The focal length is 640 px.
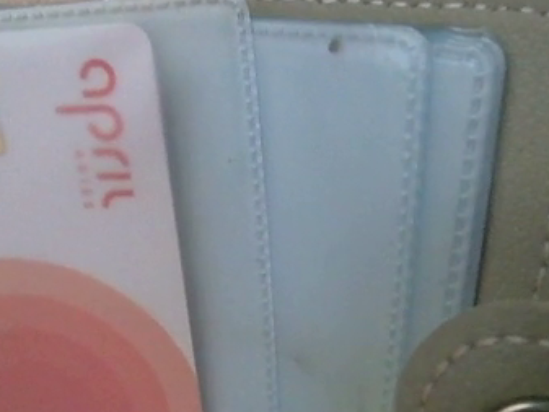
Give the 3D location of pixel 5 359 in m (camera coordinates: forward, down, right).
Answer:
(0.101, 0.025, -0.043)

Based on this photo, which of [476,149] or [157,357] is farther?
[157,357]

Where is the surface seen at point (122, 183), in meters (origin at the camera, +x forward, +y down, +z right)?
(0.087, -0.003, -0.020)

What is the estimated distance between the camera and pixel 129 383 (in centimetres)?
9.8

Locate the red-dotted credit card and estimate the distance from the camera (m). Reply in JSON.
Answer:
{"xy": [23, 300], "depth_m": 0.097}

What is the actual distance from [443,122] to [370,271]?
2.0cm

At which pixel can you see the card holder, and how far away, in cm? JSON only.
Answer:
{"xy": [543, 121], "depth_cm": 6.8}

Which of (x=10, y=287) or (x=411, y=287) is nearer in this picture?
(x=411, y=287)

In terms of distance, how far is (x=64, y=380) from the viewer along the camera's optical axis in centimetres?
10.0

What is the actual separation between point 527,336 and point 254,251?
0.038 m

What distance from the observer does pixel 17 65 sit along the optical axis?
3.34 inches

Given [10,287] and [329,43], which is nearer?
[329,43]

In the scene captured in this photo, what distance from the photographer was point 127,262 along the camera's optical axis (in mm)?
91

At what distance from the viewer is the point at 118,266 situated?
0.300 feet

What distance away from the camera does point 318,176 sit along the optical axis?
0.260ft

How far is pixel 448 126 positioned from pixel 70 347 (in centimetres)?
6.5

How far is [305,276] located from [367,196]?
0.54 inches

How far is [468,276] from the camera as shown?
0.239 ft

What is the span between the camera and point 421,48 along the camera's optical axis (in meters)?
0.070
